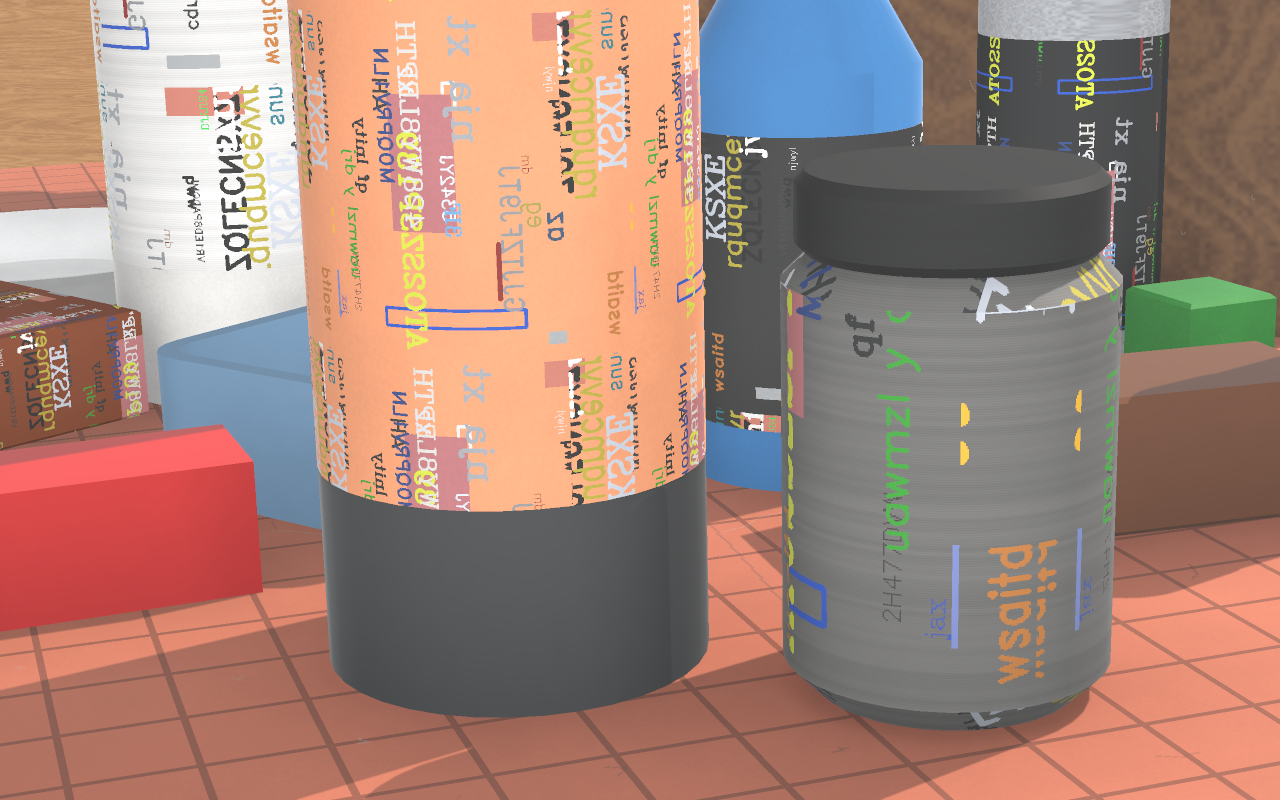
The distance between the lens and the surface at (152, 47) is 60.1 centimetres.
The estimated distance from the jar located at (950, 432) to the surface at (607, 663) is 8.0 centimetres.
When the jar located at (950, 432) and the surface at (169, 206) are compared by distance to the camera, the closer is the jar located at (950, 432).
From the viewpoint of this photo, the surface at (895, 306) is 37.1 centimetres away.
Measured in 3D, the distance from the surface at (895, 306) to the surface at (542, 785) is 10.2 centimetres.
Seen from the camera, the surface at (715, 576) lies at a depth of 47.7 centimetres.
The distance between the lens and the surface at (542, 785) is 37.6 centimetres.
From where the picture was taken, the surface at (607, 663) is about 40.7 centimetres away.
